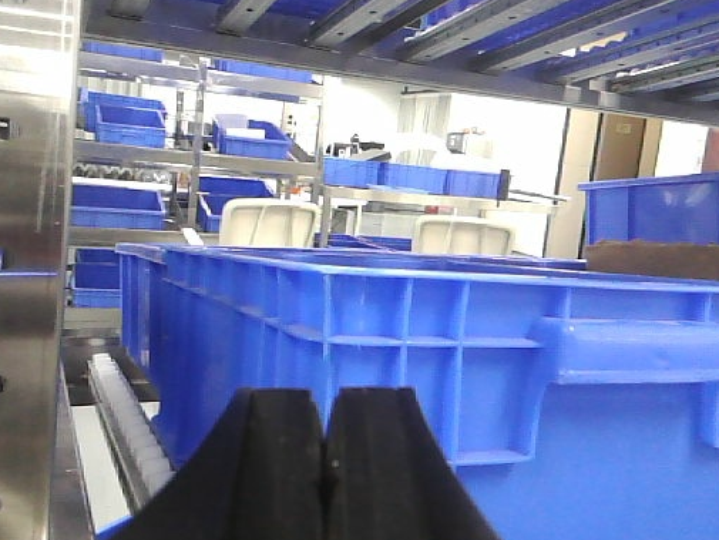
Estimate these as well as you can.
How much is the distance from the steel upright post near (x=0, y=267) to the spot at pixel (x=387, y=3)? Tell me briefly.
Just about 0.729 meters.
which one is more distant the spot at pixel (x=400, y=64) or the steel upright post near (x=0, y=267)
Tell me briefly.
The more distant is the spot at pixel (x=400, y=64).
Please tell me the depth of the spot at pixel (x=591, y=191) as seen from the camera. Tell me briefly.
Its depth is about 1.028 meters.
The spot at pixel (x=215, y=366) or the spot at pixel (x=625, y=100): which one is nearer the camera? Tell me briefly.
It's the spot at pixel (x=215, y=366).
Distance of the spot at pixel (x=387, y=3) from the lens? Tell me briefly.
Depth: 0.889 meters.
